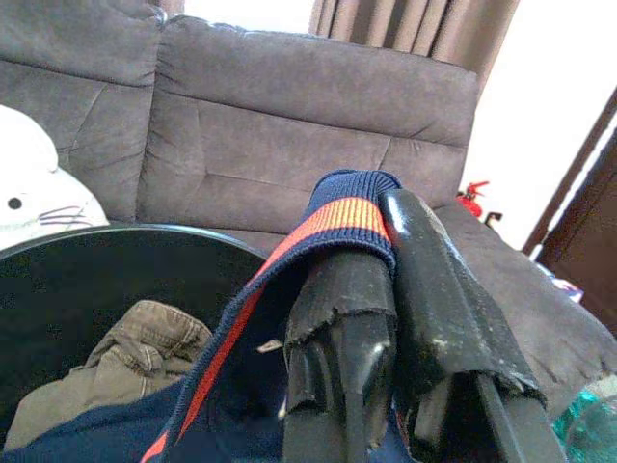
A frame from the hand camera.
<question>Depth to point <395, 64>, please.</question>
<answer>101.1 cm.</answer>
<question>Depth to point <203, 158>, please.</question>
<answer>93.6 cm.</answer>
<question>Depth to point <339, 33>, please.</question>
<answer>121.4 cm.</answer>
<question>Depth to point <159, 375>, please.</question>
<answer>37.5 cm.</answer>
